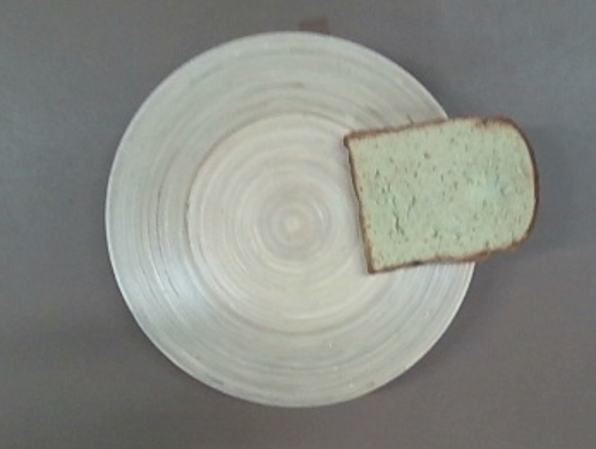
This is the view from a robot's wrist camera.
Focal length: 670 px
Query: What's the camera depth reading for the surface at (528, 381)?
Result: 56.7 cm
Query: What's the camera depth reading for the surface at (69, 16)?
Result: 58.5 cm
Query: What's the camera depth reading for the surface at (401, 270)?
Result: 55.2 cm
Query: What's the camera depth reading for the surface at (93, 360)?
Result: 60.8 cm
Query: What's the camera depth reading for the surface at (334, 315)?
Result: 56.7 cm
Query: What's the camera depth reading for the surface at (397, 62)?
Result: 56.4 cm
